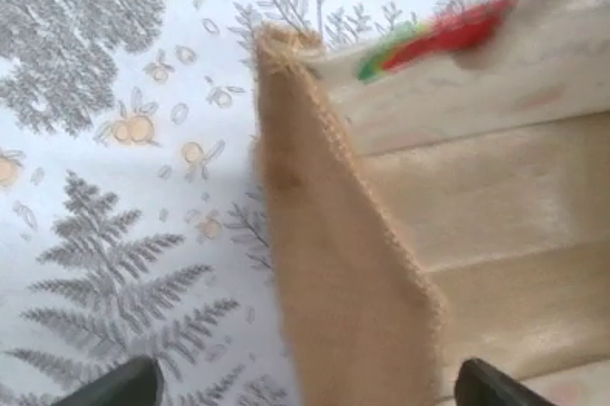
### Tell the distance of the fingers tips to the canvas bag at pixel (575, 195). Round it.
0.18 meters

